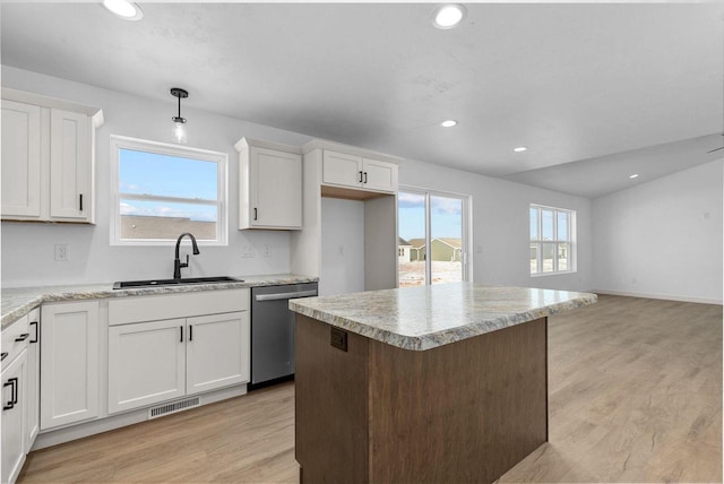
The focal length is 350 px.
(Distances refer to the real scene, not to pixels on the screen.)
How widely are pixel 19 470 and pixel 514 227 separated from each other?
6608 millimetres

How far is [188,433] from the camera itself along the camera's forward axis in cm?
225

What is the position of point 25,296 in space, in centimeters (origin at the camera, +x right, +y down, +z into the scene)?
(-189, 31, 198)

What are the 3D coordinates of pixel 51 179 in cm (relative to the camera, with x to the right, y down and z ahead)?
(-195, -39, 221)

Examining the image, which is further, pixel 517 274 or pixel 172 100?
pixel 517 274

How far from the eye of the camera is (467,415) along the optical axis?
1.66 metres

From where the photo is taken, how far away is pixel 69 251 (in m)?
2.52

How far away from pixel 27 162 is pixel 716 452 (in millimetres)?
4378

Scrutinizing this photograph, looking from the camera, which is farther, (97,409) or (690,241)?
(690,241)

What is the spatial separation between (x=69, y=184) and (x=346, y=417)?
2.29 m

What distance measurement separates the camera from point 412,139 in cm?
391

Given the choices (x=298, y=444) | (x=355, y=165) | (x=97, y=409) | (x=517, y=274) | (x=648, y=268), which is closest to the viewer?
(x=298, y=444)

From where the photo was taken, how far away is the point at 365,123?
3.41 meters

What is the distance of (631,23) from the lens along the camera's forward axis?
1.91 meters

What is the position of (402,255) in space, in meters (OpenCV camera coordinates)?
(0.55, 0.18, 4.84)

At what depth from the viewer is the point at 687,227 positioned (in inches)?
290

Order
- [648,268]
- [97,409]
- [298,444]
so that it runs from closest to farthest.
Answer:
1. [298,444]
2. [97,409]
3. [648,268]

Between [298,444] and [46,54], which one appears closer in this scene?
[298,444]

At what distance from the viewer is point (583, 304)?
1.74m

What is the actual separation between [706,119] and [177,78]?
468 centimetres

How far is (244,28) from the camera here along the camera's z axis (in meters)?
1.95

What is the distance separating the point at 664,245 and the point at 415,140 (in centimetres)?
715

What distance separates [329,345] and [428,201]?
3.88 metres
